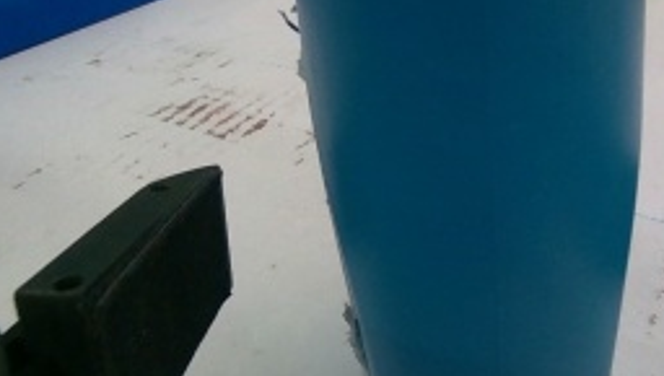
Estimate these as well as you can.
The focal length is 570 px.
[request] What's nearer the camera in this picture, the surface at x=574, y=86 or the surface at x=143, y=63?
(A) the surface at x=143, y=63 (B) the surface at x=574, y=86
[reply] (B)
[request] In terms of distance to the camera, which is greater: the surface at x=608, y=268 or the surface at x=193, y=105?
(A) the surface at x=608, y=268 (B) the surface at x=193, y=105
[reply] (B)
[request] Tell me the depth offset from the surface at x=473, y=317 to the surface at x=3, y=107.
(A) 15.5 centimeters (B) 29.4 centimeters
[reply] (B)
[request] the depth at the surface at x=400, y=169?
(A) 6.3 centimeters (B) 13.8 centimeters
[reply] (A)
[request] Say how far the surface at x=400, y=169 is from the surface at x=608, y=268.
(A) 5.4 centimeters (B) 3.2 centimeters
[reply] (B)
